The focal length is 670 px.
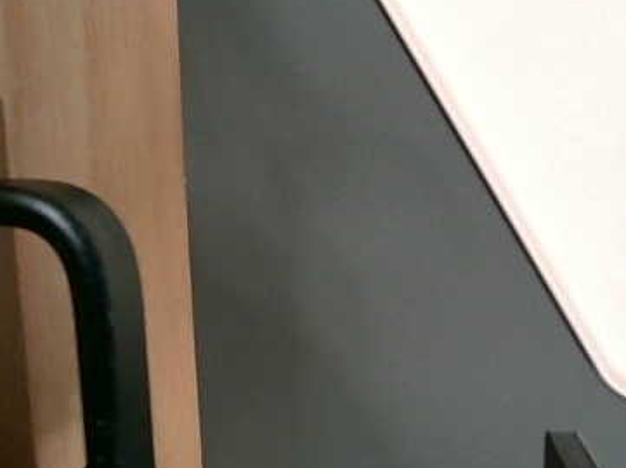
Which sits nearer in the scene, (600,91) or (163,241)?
(163,241)

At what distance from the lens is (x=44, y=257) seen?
16.0cm

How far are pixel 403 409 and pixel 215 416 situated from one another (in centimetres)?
12.1

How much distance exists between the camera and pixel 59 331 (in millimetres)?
164

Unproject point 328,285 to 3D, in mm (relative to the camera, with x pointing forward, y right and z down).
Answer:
(403, 10, 30)

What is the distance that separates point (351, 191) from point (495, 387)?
5.66 inches

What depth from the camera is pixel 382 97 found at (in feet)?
1.227

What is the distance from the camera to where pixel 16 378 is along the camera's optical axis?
0.484 ft

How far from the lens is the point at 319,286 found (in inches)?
15.94

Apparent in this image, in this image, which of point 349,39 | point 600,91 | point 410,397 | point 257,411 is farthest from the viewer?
point 257,411

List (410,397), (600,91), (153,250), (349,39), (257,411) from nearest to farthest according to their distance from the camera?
(153,250)
(600,91)
(349,39)
(410,397)
(257,411)

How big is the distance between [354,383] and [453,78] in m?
0.191

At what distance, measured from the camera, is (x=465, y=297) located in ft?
1.260

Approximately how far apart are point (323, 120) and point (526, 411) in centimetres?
20.9

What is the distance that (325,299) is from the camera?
40.6 centimetres

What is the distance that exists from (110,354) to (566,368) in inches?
12.73

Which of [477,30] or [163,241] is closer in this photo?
[163,241]

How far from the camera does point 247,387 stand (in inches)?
16.90

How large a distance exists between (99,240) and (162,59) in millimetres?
133

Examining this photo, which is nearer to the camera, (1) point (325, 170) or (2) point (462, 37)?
(2) point (462, 37)

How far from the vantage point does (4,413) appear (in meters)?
0.143

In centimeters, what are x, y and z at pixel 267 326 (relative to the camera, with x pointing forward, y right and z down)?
(41.8, -2.7, 5.7)

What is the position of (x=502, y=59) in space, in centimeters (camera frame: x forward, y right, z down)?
(35.3, 10.3, -9.5)
